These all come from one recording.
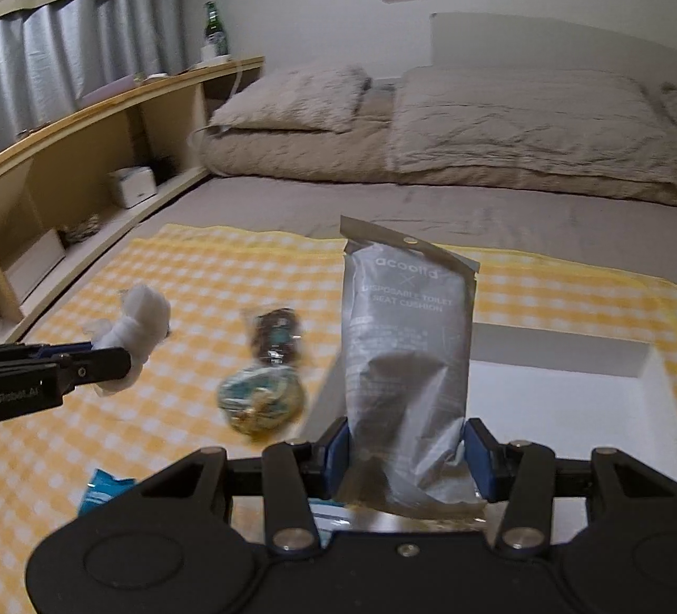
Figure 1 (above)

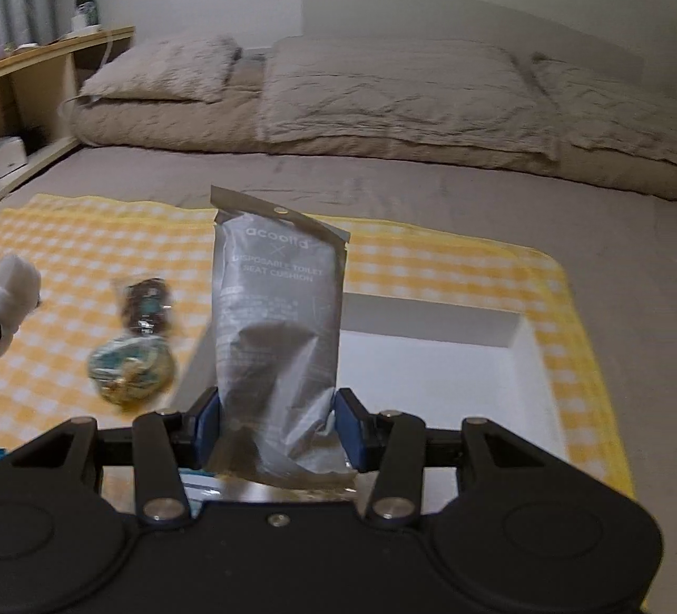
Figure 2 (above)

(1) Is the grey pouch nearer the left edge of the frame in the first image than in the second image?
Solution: no
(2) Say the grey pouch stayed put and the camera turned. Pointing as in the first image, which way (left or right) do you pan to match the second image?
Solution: right
